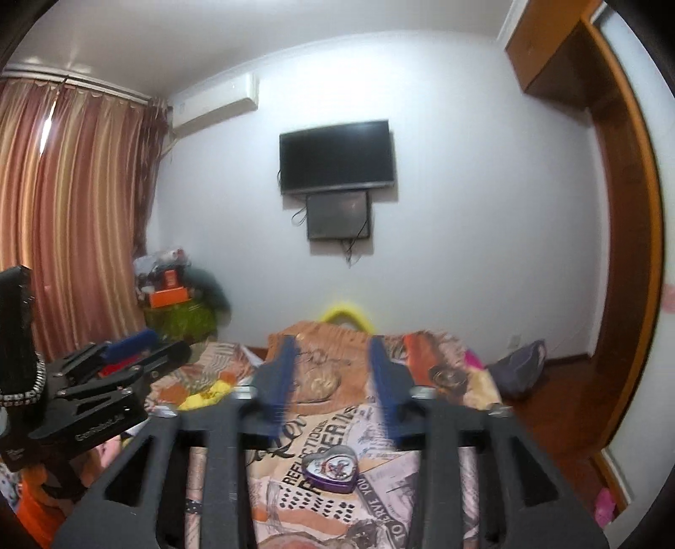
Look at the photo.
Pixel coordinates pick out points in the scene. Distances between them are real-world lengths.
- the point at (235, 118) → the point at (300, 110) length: 0.55 metres
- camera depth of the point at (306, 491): 0.32 metres
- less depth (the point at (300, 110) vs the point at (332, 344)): The point at (332, 344)
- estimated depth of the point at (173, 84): 1.54 metres
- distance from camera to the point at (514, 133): 1.20 metres
